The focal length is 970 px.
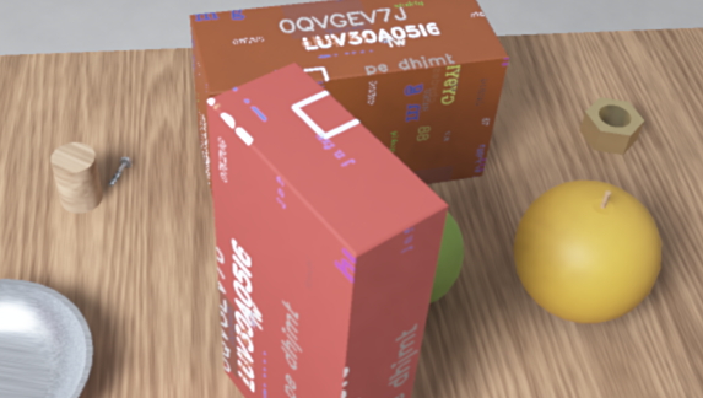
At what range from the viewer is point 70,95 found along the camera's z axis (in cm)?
61.3

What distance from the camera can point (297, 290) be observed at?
0.357 meters

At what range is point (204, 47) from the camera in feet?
1.662

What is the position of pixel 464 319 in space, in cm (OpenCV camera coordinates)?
(6.0, 6.4, 51.3)

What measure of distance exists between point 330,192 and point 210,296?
21.0 cm

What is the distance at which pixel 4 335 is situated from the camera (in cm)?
48.4

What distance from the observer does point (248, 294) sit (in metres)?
0.404

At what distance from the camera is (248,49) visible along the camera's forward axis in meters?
0.508

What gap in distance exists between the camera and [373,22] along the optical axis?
0.530 metres

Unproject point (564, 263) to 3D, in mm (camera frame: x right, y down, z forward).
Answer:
(104, 31, 472)

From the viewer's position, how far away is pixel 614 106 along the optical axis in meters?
0.613

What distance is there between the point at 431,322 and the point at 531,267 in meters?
0.062
